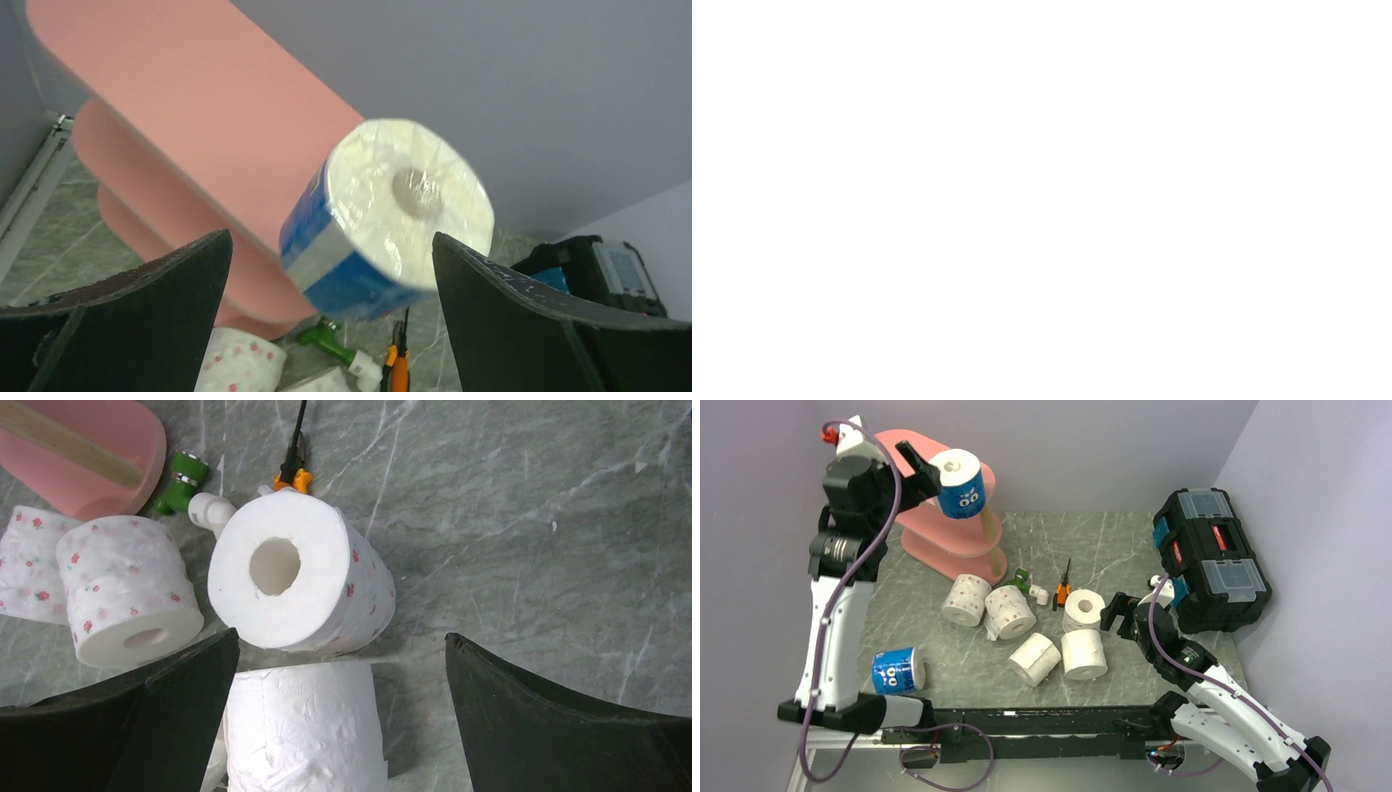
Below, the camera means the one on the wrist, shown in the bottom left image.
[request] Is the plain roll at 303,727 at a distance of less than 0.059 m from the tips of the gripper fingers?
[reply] No.
